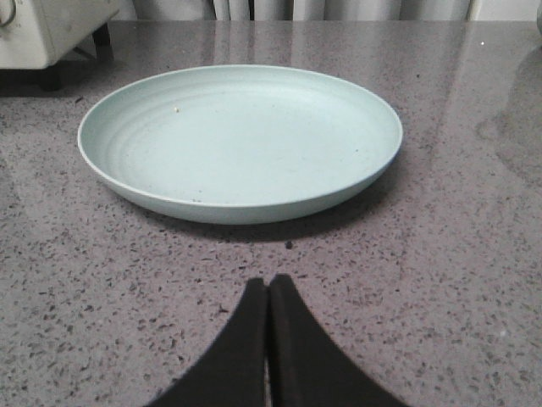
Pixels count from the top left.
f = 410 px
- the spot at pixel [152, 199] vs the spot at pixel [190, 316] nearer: the spot at pixel [190, 316]
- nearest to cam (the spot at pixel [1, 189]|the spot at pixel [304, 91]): the spot at pixel [1, 189]
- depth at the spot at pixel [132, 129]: 0.295 m
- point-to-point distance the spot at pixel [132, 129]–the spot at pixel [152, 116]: 0.023 m
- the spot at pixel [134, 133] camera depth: 0.292 m
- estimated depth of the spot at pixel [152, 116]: 0.312 m
